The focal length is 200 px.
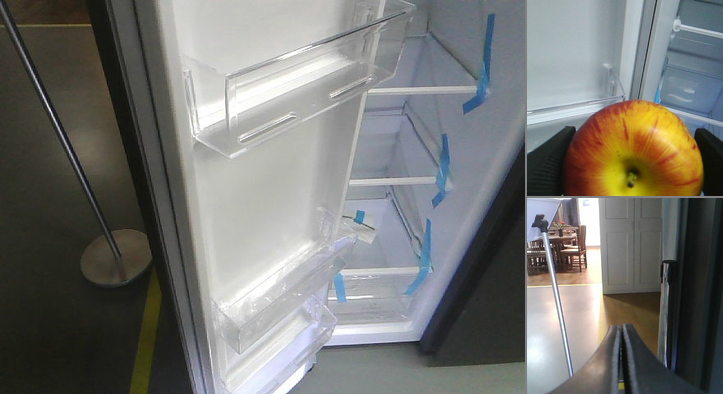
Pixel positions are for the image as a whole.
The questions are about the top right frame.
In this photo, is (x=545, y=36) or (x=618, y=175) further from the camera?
(x=545, y=36)

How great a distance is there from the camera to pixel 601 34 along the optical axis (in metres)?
0.313

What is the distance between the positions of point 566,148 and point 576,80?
0.864 ft

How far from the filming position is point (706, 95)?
1.184 m

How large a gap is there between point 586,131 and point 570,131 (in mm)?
19

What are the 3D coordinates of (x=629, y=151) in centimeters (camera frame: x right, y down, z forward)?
(0.2, 2.3, 9.0)

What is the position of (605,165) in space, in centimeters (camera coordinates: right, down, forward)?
(-0.8, 2.9, 9.0)

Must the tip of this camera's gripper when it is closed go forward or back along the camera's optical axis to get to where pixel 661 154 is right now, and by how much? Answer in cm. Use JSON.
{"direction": "back", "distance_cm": 3.3}

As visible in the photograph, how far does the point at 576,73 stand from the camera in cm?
34.5

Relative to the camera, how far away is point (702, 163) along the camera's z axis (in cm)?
9.8

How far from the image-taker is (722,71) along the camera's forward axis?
1073mm

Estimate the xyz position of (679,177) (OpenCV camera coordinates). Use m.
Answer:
(0.023, 0.034, 0.086)

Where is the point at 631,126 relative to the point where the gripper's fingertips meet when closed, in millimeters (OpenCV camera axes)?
(-4, -14, -31)

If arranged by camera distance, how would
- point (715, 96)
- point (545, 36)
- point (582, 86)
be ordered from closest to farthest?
1. point (545, 36)
2. point (582, 86)
3. point (715, 96)

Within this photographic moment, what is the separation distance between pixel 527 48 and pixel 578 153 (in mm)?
247

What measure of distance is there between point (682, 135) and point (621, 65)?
251 mm

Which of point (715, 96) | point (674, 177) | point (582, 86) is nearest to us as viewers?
point (674, 177)

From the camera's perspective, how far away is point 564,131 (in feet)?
0.358

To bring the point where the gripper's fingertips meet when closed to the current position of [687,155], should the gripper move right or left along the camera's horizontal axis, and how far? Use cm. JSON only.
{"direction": "right", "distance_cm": 2.1}

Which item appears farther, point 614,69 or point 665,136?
point 614,69

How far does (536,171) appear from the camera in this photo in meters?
0.076

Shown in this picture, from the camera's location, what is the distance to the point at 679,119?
102 mm

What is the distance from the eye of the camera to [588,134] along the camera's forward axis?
93 mm

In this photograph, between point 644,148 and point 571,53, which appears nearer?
point 644,148

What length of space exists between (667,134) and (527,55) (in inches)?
10.77

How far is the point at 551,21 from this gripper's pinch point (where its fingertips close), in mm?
230
